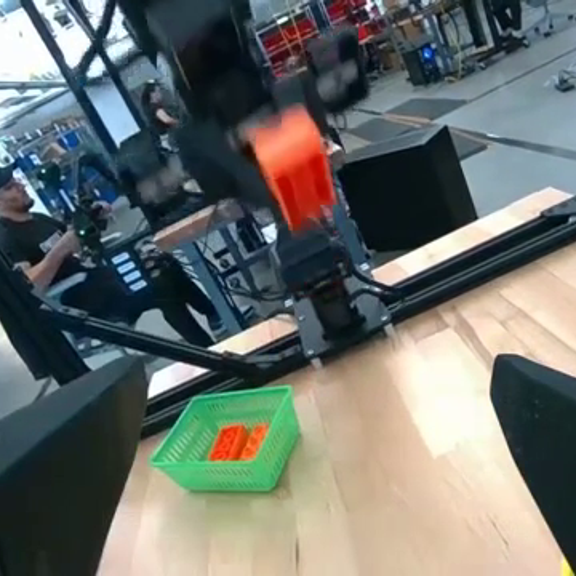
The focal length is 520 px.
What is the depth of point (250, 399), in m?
0.600
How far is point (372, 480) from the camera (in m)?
0.483
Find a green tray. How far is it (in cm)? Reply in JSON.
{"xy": [229, 436], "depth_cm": 60.8}
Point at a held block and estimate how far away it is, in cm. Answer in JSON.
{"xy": [290, 168], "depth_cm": 28.9}
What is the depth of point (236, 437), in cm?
59.9
